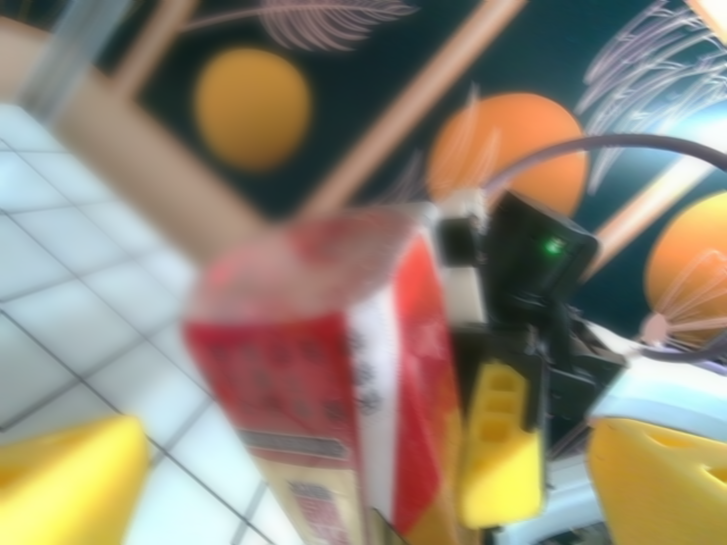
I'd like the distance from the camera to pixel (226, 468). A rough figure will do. 18 inches
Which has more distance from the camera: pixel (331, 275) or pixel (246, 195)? pixel (246, 195)
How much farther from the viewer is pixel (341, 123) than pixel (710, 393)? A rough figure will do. 12 inches
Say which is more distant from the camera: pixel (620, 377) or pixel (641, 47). pixel (641, 47)
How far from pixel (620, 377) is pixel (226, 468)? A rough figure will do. 14 inches
